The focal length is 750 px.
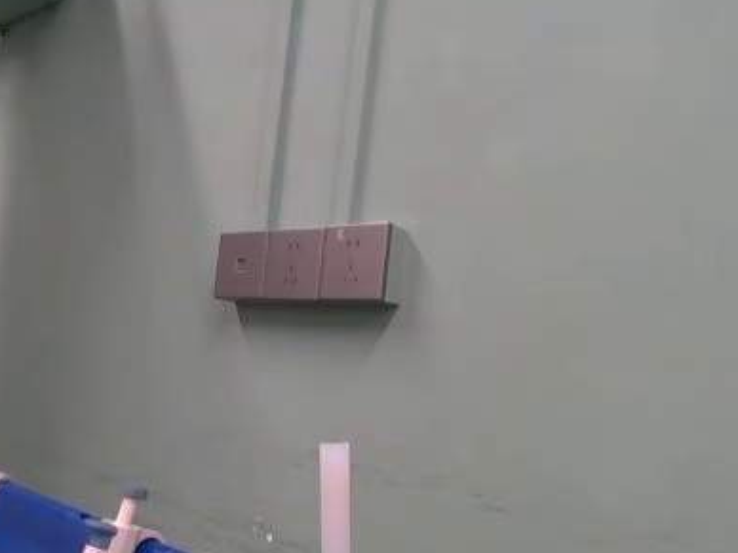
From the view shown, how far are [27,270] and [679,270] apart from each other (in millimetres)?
1051

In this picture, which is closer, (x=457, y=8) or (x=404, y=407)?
(x=404, y=407)

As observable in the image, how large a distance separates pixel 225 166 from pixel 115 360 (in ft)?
1.106

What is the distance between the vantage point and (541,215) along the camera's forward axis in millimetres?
767

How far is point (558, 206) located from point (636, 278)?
0.106 meters

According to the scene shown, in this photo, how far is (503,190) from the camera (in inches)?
31.26

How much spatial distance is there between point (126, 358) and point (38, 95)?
1.898 ft

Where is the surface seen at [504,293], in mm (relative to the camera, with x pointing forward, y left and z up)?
(770, -134, -19)

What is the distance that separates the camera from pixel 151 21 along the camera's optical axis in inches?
46.61

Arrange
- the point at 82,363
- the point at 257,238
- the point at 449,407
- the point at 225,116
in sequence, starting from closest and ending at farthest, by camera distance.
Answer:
1. the point at 449,407
2. the point at 257,238
3. the point at 225,116
4. the point at 82,363

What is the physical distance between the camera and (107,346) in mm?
1106

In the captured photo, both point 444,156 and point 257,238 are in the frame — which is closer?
point 444,156

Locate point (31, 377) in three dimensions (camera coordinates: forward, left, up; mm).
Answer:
(1212, 573, -169)

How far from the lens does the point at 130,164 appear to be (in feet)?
3.777

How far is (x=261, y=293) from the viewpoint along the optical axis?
90.2 cm

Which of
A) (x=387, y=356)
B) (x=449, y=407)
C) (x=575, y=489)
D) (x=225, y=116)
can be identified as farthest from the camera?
(x=225, y=116)

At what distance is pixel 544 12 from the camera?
80.8 centimetres

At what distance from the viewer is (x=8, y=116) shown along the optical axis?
1.401m

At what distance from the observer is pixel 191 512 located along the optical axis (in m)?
0.949

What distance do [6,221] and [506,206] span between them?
0.979 metres

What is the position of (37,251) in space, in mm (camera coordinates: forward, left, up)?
(1263, 577, 45)

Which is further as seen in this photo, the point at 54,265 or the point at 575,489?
the point at 54,265

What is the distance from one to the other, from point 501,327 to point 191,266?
467mm
